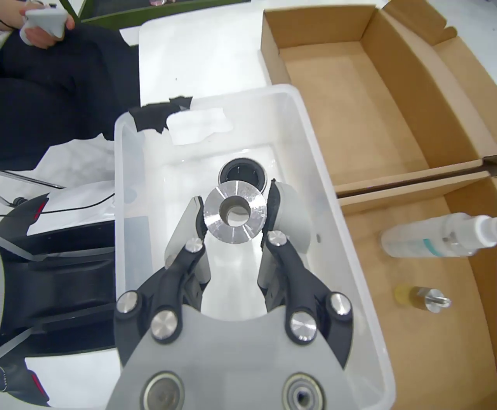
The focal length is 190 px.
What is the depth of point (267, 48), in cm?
30.4
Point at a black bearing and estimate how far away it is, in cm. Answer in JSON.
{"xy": [242, 174], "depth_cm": 21.3}
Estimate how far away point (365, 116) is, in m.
0.29
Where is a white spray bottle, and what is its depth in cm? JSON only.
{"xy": [435, 240], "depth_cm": 15.8}
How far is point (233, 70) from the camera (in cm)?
33.5
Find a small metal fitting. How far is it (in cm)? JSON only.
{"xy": [421, 298], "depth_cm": 18.0}
